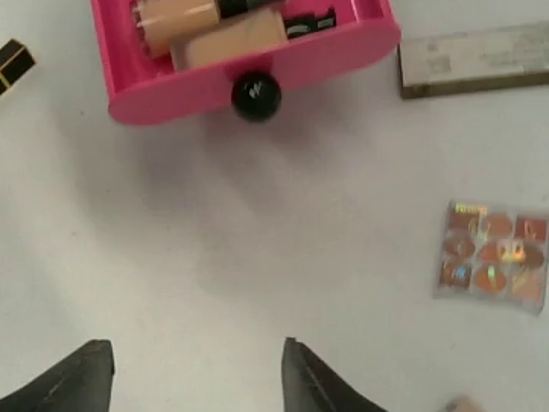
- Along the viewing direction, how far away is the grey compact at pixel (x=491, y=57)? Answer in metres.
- 0.450m
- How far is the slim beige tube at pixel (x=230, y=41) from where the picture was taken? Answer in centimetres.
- 34.9cm
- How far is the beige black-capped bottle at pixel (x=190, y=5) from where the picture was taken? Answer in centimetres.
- 35.0cm
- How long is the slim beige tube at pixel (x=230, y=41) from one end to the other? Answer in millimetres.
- 68mm
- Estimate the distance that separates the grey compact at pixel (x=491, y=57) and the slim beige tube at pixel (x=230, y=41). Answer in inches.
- 8.9in
